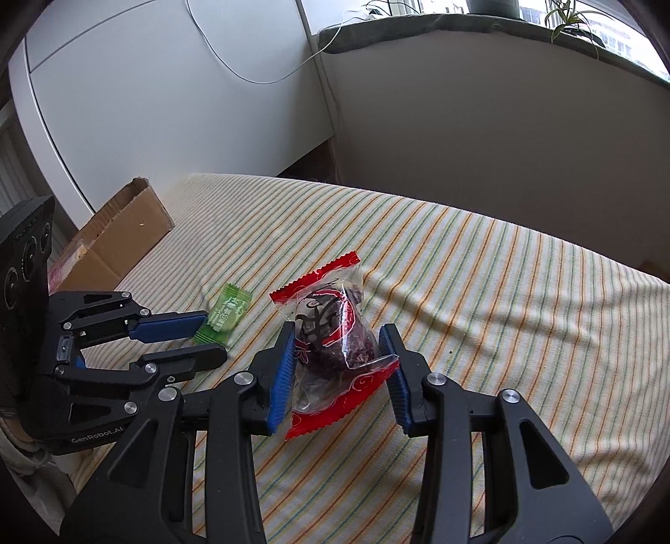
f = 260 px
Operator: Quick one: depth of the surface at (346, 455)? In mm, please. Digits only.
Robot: 90
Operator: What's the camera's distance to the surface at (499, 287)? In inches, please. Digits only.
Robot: 4.9
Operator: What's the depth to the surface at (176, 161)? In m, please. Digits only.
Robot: 0.381
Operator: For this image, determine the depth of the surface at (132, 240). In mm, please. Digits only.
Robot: 224
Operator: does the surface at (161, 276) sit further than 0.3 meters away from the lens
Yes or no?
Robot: no
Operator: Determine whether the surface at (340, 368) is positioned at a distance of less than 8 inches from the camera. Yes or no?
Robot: yes
